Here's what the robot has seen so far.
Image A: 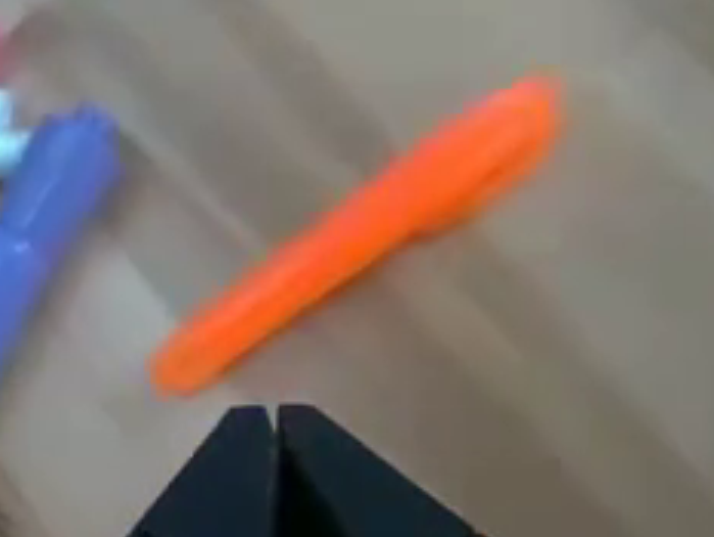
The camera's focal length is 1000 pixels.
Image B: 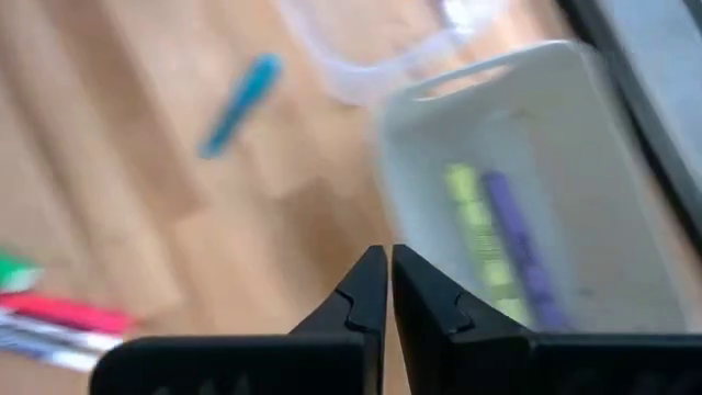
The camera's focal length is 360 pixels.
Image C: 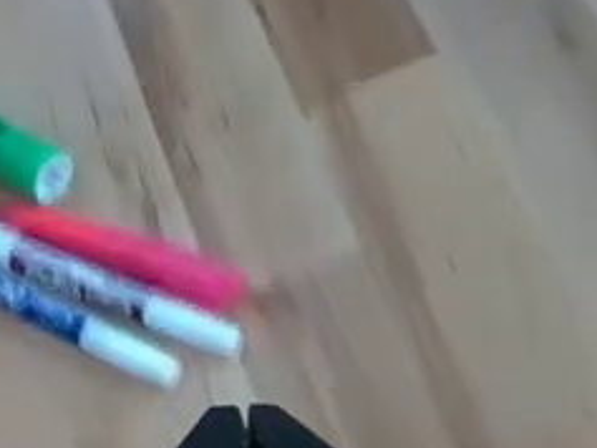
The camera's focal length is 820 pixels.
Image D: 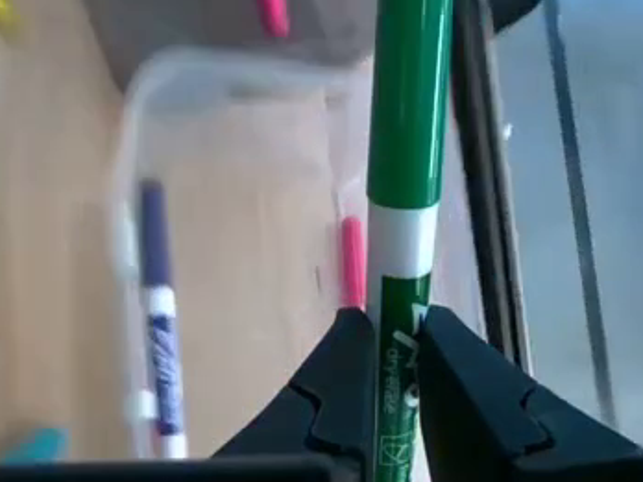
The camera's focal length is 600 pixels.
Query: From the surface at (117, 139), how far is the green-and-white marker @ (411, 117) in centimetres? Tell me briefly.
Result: ~20.5 centimetres
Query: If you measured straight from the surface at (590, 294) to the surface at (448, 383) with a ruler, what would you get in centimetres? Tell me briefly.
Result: Around 182.1 centimetres.
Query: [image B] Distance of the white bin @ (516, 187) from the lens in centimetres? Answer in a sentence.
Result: Its depth is about 27.0 centimetres.
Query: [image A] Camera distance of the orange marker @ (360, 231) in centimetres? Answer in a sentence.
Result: It's roughly 18.3 centimetres from the lens.
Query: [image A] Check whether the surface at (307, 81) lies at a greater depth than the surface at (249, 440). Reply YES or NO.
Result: YES
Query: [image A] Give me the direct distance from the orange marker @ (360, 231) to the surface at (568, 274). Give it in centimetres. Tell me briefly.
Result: Best guess: 3.8 centimetres.
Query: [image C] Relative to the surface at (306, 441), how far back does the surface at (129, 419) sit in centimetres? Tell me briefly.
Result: Around 13.5 centimetres, I think.
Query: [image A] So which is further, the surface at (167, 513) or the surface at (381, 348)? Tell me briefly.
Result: Looks like the surface at (381, 348).
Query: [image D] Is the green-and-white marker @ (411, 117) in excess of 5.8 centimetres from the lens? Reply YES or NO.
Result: YES
